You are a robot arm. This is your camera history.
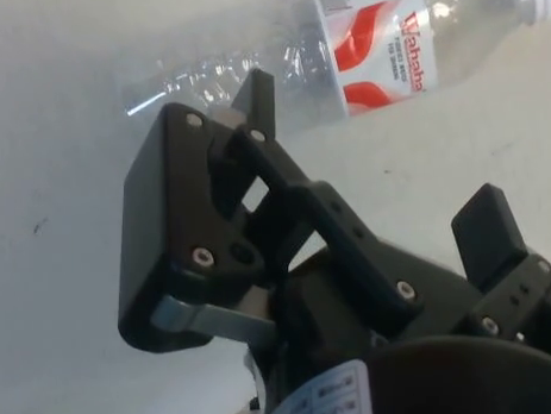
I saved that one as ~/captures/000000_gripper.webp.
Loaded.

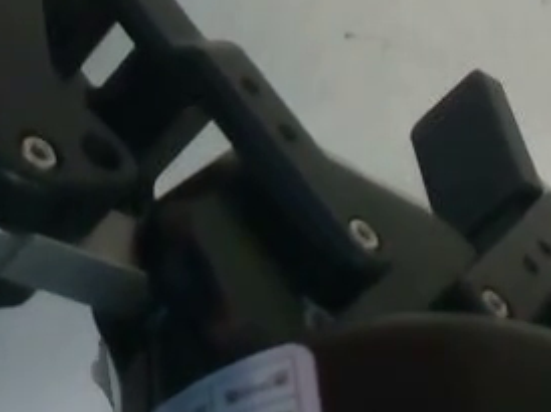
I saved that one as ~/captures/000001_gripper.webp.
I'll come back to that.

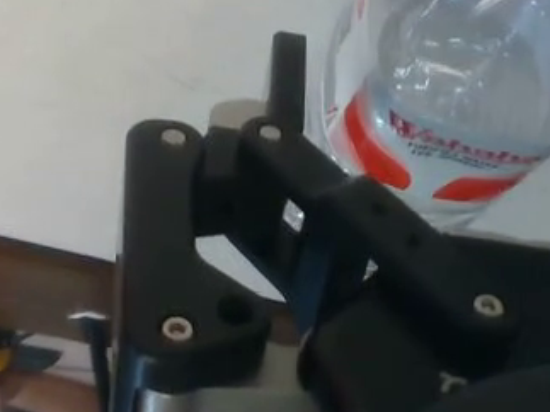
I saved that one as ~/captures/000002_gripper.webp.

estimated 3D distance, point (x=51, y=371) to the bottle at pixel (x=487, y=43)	61.8 in
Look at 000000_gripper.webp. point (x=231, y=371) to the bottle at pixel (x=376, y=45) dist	12.1 in
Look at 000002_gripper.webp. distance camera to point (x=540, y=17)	8.5 in
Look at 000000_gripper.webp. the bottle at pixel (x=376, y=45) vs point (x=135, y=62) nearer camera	the bottle at pixel (x=376, y=45)
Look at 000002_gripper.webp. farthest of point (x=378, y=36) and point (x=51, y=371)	point (x=51, y=371)
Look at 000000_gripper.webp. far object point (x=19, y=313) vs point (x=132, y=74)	point (x=19, y=313)
